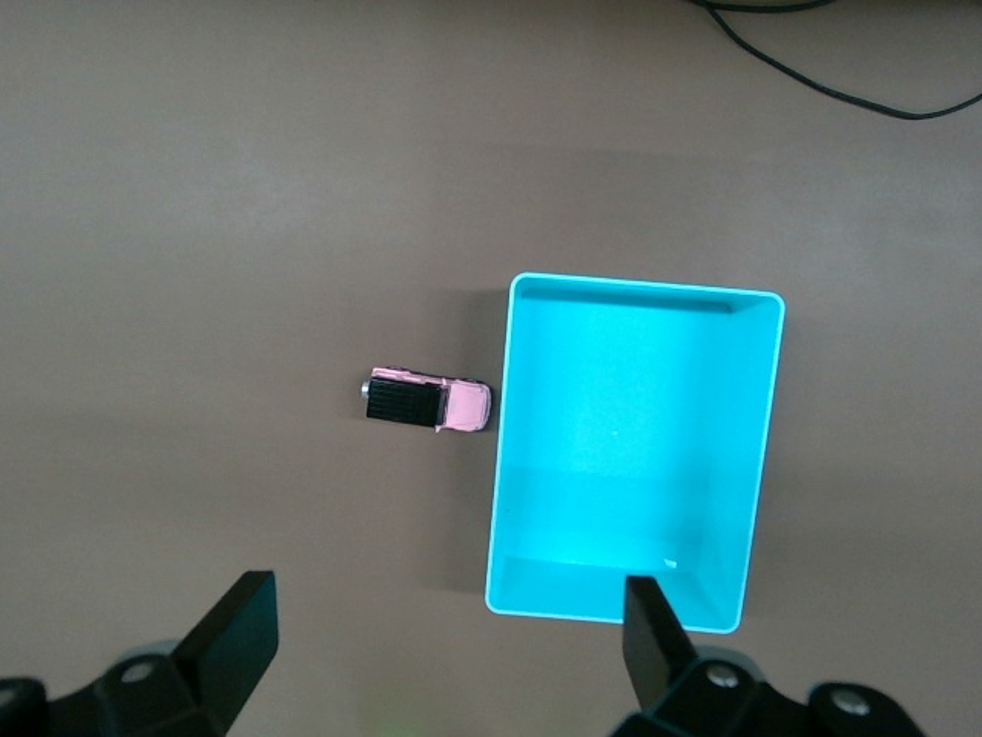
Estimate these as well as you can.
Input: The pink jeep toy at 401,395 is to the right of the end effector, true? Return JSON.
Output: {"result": false}
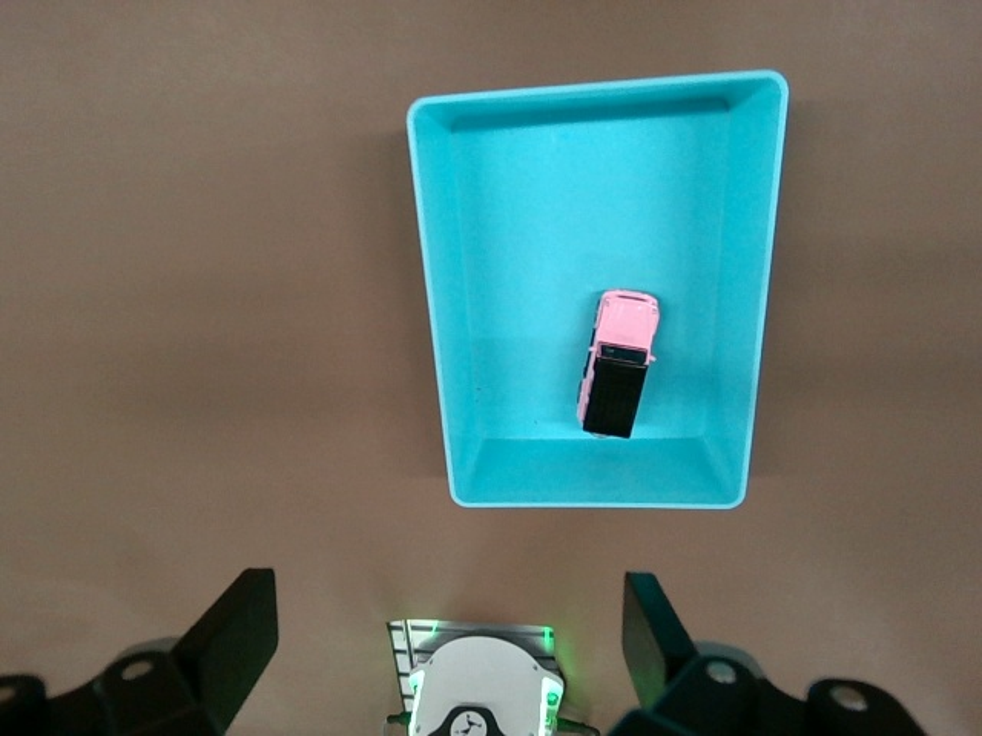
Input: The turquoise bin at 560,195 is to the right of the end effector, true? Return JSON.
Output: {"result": true}
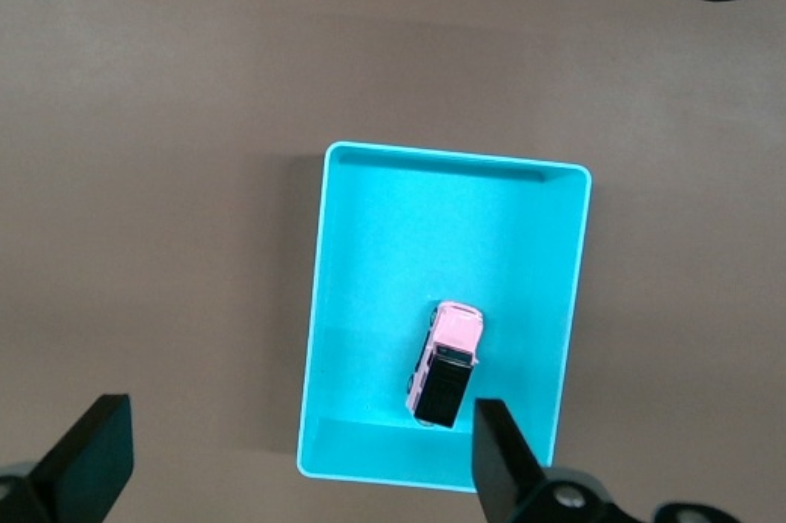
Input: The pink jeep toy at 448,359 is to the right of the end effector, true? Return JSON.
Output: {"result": true}
